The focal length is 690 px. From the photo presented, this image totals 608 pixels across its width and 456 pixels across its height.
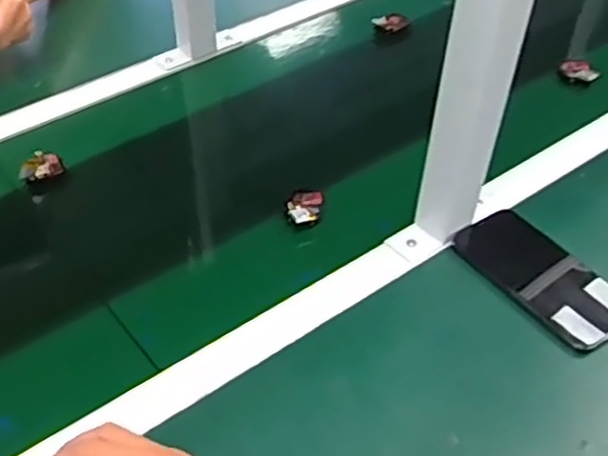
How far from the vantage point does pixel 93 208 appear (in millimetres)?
1201

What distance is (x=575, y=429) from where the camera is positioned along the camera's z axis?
0.522m

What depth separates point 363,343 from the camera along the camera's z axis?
555 mm

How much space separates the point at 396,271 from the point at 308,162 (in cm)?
51.9

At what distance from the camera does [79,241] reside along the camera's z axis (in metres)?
1.204

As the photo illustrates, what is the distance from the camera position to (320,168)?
44.59 inches

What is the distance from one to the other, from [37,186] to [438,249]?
42.6 cm

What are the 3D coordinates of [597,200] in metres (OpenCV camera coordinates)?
(0.296, -0.027, 0.734)

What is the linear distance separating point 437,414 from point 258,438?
0.447 ft

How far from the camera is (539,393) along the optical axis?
0.539 meters

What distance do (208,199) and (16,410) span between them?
1.938ft

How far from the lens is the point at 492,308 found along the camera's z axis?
59.5 cm

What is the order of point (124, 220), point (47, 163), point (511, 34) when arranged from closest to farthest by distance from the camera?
point (511, 34) < point (47, 163) < point (124, 220)

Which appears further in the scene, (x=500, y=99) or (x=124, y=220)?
(x=124, y=220)

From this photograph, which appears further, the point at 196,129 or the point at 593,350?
the point at 196,129

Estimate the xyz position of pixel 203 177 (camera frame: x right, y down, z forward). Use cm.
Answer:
(-15.5, -7.7, 106.3)

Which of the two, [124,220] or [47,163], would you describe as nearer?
[47,163]

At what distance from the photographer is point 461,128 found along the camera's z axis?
0.592 meters

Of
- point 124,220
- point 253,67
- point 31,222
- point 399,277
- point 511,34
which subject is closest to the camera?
point 511,34

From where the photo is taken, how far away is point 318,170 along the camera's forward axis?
113.5 centimetres

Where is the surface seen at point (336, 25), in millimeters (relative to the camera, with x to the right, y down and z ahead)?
(43, -273, 965)

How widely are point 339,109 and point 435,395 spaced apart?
614mm

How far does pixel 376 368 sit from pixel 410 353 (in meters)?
0.031
